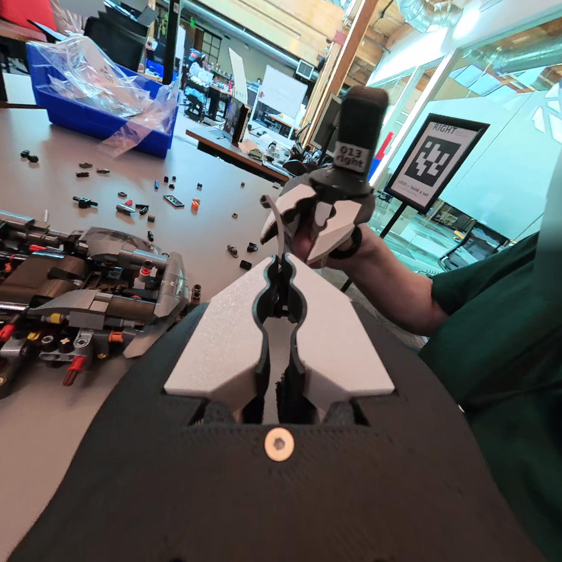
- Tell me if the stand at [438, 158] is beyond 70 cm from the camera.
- Yes
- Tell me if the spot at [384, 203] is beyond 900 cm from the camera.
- No
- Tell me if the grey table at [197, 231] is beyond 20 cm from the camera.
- Yes
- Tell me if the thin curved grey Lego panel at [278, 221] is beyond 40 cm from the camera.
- No
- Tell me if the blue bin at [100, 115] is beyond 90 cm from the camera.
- No
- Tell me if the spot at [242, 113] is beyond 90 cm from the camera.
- Yes
